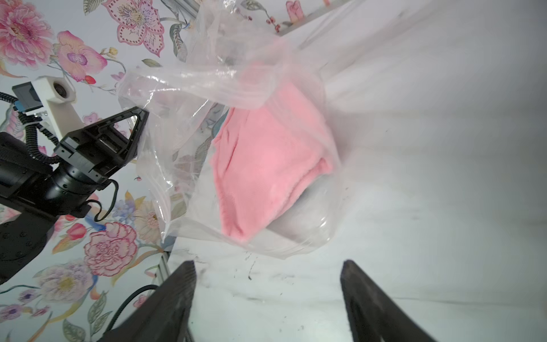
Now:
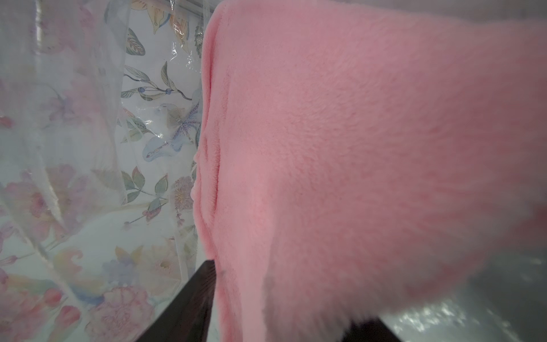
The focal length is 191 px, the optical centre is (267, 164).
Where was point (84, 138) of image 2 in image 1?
hidden
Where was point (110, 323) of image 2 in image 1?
[103, 249]
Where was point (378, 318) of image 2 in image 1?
on the gripper
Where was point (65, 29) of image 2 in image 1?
[144, 34]
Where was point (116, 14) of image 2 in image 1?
[178, 33]
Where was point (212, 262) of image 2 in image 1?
on the gripper
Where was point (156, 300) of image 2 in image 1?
[141, 243]
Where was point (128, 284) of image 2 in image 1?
[126, 223]
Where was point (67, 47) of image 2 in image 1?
[141, 45]
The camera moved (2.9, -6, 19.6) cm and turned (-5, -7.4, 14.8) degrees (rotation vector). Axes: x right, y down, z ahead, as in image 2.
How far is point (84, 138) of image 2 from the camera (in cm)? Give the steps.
Match in image 1: hidden, so can't triangulate
Estimated depth ~ 40.3 cm
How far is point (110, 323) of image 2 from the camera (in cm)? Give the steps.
Match in image 1: (103, 249)
Lens distortion: small, but non-square pixels can throw off triangulation
Estimated depth ~ 45.2 cm
